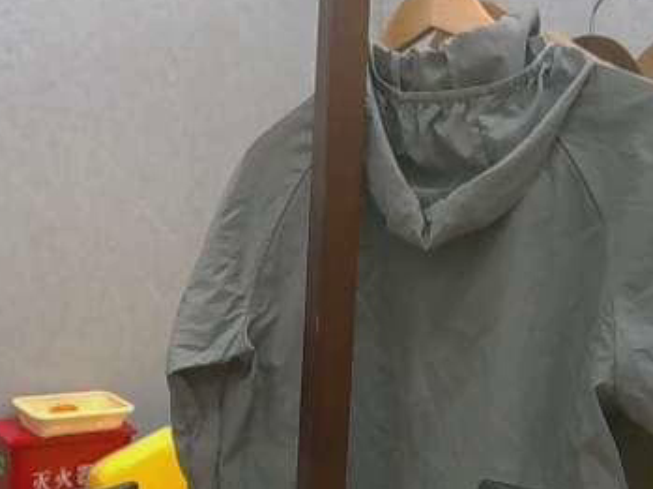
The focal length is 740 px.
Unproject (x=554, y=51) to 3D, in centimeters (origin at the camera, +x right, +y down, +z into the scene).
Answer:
(18.1, -15.2, 62.1)

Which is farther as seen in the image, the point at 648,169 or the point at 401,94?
the point at 401,94

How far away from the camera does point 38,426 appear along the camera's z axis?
174.7 cm

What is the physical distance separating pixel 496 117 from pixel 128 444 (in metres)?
1.564

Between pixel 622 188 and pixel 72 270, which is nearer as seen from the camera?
pixel 622 188

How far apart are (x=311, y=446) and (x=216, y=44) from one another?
6.190ft

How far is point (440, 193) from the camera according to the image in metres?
0.644

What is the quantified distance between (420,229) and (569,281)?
12.6 centimetres

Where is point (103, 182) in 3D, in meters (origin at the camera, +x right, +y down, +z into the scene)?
(-0.634, -0.175, 2.083)

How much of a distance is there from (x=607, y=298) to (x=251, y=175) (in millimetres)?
375

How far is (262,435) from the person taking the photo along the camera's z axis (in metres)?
0.737

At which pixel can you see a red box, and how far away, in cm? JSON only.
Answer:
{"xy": [58, 476], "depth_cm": 176.4}

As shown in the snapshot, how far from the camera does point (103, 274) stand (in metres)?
2.075

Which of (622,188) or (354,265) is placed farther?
(354,265)

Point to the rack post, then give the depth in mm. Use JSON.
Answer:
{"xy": [333, 205], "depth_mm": 672}

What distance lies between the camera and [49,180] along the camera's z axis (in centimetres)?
197.7

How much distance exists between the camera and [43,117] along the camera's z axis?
1971mm

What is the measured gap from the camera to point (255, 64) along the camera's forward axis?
2.445 m

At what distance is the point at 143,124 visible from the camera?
2.174 meters
